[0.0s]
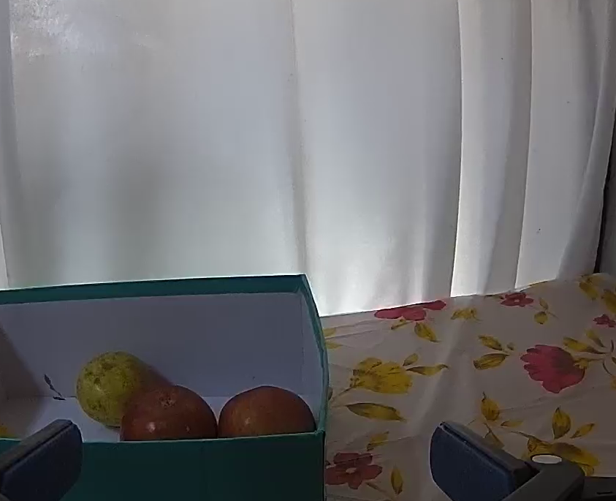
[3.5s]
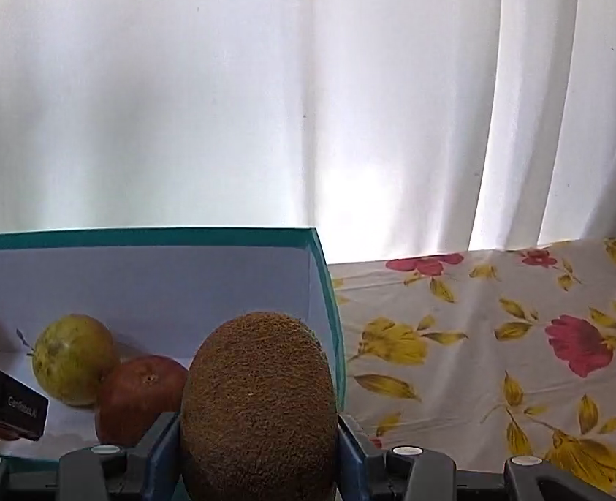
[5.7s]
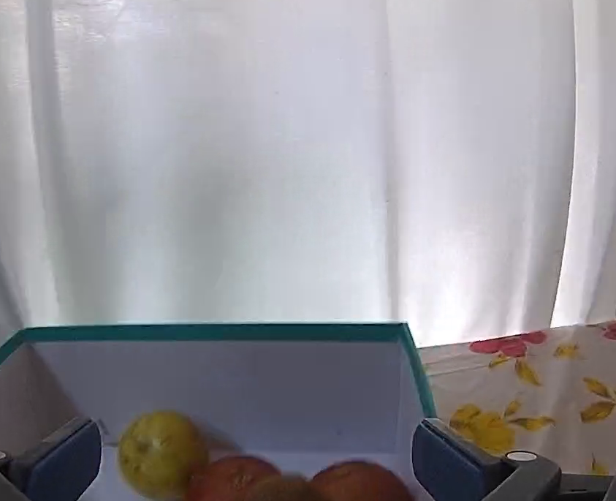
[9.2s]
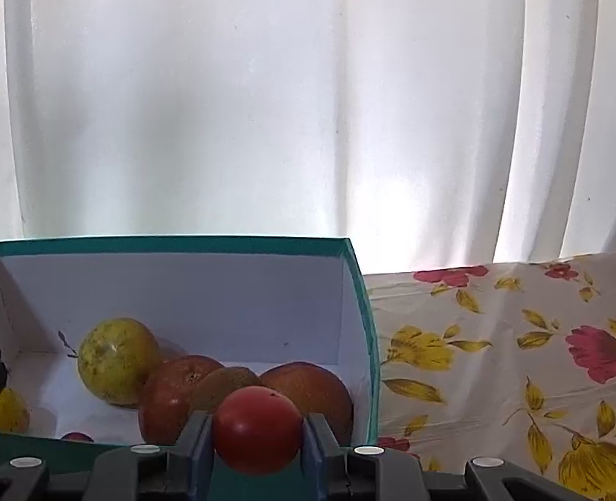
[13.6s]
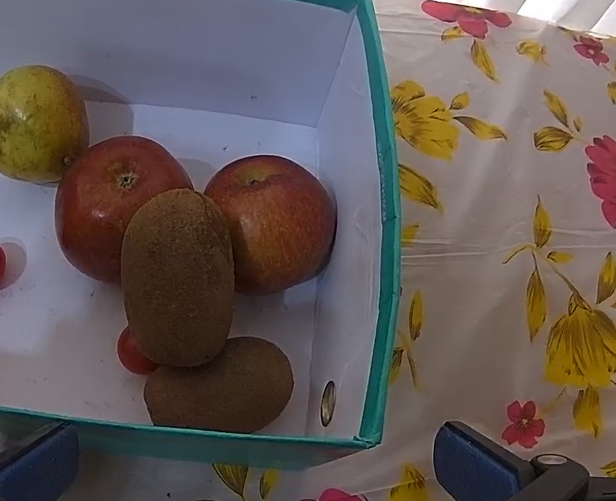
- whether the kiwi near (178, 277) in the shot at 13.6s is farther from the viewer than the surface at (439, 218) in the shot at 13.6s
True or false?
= False
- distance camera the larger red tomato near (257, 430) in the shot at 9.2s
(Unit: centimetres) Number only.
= 11.5
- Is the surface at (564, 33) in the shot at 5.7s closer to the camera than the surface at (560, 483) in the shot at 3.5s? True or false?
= False
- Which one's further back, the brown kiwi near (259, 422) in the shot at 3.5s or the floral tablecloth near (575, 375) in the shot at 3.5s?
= floral tablecloth
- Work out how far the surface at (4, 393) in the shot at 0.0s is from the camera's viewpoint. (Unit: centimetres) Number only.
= 44.0
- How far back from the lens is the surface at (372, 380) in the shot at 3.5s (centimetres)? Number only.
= 39.6
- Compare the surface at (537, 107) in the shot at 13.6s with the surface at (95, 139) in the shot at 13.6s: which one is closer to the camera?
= surface at (95, 139) in the shot at 13.6s
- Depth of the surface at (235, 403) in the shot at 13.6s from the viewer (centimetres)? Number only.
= 22.4
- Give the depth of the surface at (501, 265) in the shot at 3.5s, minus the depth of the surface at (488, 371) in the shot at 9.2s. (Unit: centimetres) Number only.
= 14.2
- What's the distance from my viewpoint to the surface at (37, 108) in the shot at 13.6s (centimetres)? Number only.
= 24.3
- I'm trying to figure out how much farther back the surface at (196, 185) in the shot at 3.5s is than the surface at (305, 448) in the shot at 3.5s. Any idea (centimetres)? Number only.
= 38.9
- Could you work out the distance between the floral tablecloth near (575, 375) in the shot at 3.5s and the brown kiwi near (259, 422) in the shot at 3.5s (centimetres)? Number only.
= 37.7
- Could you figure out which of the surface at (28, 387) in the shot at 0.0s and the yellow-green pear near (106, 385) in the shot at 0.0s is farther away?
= surface at (28, 387) in the shot at 0.0s
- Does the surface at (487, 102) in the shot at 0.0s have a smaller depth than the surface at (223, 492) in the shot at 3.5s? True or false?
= False
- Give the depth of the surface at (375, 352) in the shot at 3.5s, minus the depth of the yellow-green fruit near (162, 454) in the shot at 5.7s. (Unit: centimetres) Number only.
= 10.3
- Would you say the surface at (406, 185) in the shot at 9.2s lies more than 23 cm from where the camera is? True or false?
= True
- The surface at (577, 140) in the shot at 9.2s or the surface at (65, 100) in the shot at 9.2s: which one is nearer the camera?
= surface at (65, 100) in the shot at 9.2s
